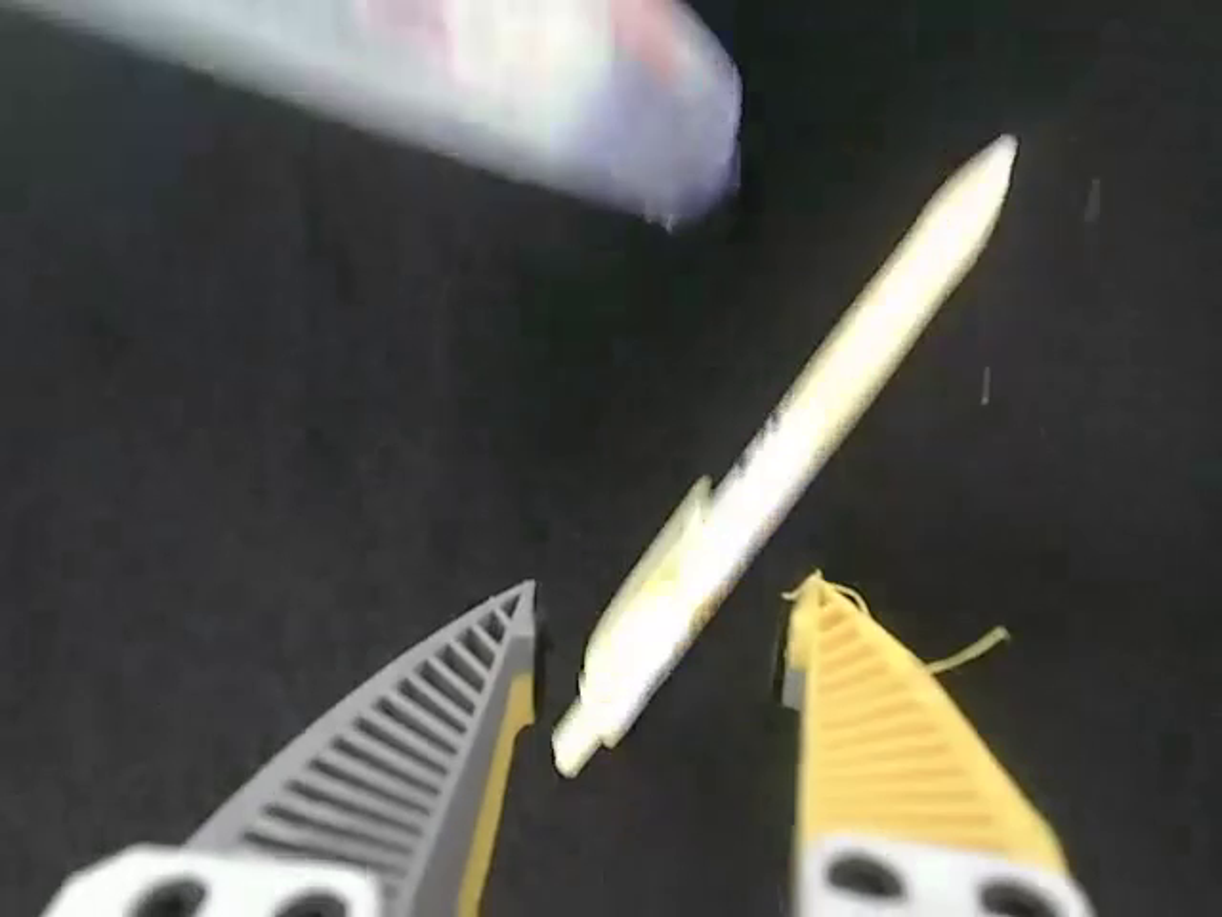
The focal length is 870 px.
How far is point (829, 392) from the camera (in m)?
0.18
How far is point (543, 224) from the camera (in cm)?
19.8
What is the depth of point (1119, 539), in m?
0.17
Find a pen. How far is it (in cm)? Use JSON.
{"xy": [802, 430], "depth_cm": 18.5}
